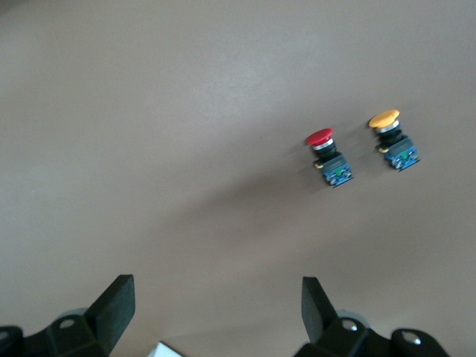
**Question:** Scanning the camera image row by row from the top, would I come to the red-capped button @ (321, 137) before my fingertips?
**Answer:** Yes

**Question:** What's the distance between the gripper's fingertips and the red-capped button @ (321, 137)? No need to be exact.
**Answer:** About 28 centimetres

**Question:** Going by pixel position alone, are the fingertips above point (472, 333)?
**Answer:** Yes

